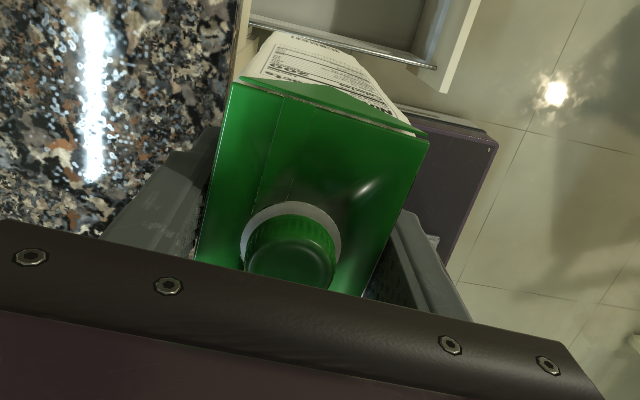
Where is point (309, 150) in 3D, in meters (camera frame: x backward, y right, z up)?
(-0.115, -0.003, 0.014)

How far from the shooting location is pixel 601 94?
126.8 cm

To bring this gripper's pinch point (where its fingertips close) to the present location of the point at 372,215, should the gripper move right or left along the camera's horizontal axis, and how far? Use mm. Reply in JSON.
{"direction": "right", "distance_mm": 28}

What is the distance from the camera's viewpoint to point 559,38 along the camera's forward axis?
1.189m

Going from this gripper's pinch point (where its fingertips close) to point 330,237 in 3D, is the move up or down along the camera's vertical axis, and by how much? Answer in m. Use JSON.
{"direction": "down", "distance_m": 0.023}

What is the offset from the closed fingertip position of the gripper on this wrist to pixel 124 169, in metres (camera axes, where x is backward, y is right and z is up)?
(-0.169, -0.157, 0.015)

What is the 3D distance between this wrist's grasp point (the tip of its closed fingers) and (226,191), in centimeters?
6.8

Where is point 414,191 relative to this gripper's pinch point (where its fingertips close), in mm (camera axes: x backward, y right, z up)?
(-936, 271, 11)

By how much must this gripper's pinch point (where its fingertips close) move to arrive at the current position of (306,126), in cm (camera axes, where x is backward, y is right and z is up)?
(7.4, 0.8, 0.8)

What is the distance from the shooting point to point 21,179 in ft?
1.163

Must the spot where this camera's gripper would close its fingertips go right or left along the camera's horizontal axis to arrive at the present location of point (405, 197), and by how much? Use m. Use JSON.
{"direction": "right", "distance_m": 0.038}

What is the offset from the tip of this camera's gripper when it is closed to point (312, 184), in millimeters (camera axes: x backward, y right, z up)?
(66, 10, -7)

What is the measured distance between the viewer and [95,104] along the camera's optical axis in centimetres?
32.8

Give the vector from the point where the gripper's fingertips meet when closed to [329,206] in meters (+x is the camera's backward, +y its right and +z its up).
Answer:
(0.062, 0.015, -0.014)

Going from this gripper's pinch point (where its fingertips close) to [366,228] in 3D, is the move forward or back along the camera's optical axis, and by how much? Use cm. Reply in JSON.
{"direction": "back", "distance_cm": 5.8}

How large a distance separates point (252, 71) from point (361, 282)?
0.247 ft

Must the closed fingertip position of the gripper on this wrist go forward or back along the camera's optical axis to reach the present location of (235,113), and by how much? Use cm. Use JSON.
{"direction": "back", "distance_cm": 7.6}

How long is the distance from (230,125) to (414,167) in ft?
0.175

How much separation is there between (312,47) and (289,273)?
0.158m

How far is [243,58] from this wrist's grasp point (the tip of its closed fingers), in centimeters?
64.1
